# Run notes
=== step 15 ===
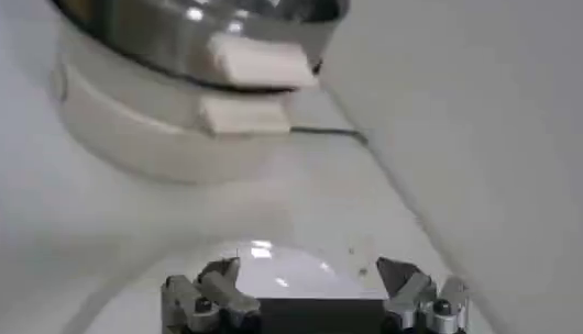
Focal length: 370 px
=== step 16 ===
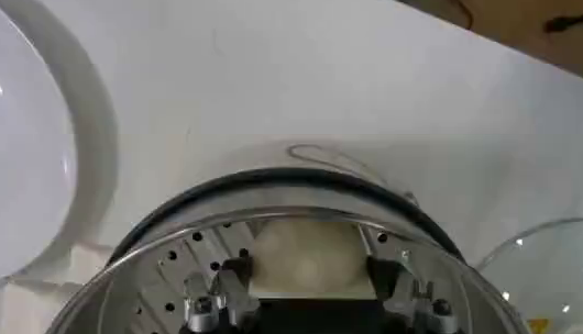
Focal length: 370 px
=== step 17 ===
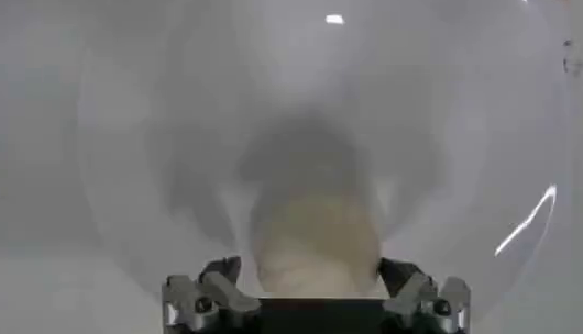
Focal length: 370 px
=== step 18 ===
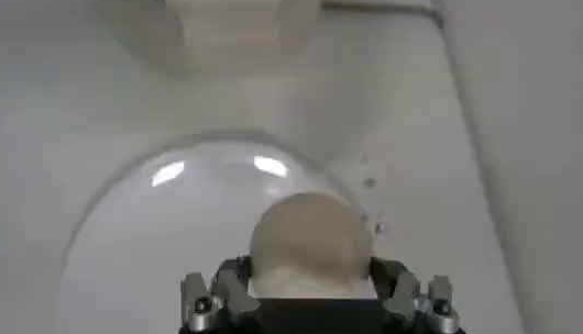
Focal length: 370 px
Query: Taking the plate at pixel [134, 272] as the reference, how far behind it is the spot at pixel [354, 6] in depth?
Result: 11.5 cm.
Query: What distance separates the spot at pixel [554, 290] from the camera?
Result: 39.5 cm.
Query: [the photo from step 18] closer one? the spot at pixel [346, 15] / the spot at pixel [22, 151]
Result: The spot at pixel [22, 151].
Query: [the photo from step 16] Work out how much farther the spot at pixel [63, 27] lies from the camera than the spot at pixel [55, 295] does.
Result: 14.4 cm.
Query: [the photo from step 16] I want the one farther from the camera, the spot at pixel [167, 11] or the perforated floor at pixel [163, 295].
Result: The spot at pixel [167, 11].
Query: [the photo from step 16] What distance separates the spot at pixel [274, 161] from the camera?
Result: 39.4 cm.
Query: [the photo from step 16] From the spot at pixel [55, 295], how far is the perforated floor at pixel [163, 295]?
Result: 7.2 cm.
